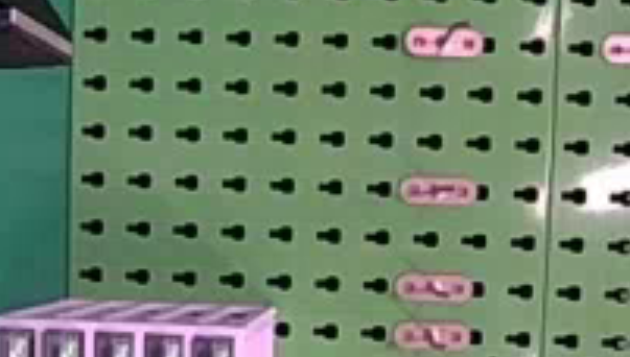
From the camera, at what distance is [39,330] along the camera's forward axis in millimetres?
569

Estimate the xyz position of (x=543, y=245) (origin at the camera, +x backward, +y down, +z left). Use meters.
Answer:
(-0.676, 0.069, -0.236)

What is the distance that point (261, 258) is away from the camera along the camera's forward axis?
70.7cm

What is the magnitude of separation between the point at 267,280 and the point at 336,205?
0.348ft

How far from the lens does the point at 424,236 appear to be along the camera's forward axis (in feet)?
2.321

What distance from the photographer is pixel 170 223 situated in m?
0.720

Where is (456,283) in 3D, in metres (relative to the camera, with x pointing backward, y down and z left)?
(-0.682, 0.108, -0.146)

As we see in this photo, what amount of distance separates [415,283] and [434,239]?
0.054 meters

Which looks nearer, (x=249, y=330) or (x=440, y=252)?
(x=249, y=330)

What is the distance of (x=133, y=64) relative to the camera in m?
0.735

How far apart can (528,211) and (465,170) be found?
7.7cm

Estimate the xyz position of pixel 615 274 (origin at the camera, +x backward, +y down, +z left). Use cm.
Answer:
(-66.7, 9.8, -31.0)

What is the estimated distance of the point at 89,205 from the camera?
28.75 inches

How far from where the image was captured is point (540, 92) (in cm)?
71.0

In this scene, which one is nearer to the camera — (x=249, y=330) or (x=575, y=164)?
(x=249, y=330)

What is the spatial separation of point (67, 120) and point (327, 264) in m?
0.306

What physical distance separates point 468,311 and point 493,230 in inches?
3.47

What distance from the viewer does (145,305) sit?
27.30 inches

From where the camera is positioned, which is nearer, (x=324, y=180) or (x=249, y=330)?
(x=249, y=330)

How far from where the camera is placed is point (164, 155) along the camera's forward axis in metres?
0.725

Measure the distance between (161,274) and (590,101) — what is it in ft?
1.567
